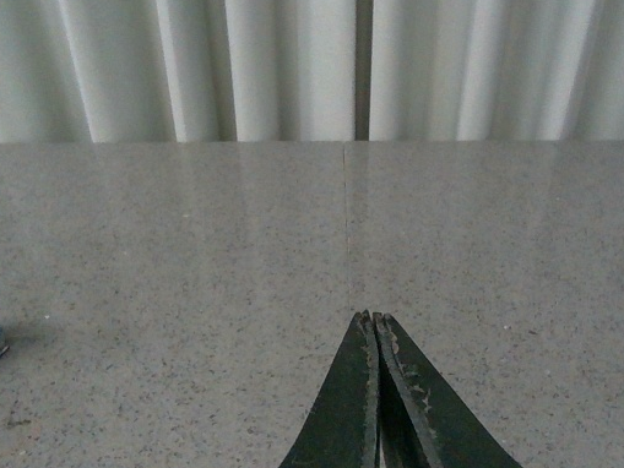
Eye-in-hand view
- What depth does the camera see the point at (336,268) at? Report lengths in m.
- 0.408 metres
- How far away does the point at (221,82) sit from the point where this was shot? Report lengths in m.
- 0.666 metres
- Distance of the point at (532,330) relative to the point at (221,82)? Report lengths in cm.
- 50.9 centimetres
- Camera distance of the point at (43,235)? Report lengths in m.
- 0.460 metres
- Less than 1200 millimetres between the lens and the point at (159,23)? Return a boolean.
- True
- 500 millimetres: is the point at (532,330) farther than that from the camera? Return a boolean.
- False
